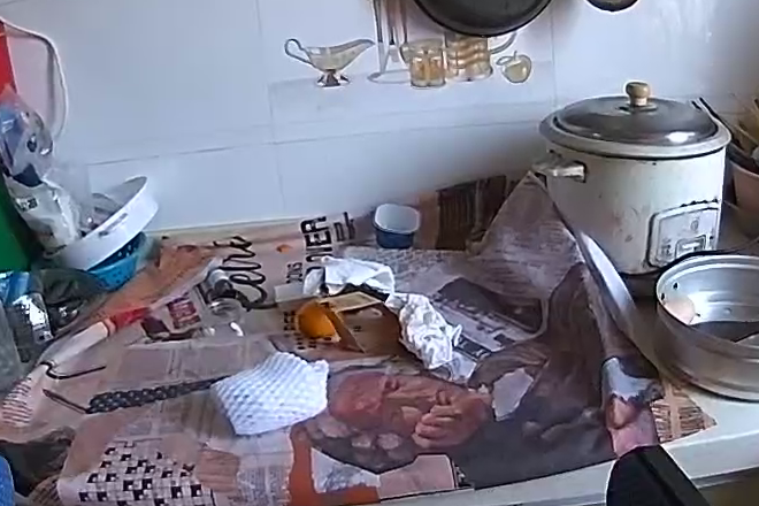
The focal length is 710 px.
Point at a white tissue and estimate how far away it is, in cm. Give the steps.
Location: (283, 390)
Endpoints: (228, 418), (327, 368)
Span in the image = √((327 - 228)² + (418 - 368)²) = 111 px
Physical span ≈ 10.8 cm
Depth = focal length × physical span / span in the image = 710 × 10.8 / 111 = 69.1 cm
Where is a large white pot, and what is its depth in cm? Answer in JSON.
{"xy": [628, 173], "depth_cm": 74.1}
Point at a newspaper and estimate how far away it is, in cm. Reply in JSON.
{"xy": [124, 431], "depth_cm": 70.0}
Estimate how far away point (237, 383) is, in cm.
67.3
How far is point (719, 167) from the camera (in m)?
0.745
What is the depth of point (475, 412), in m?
0.666
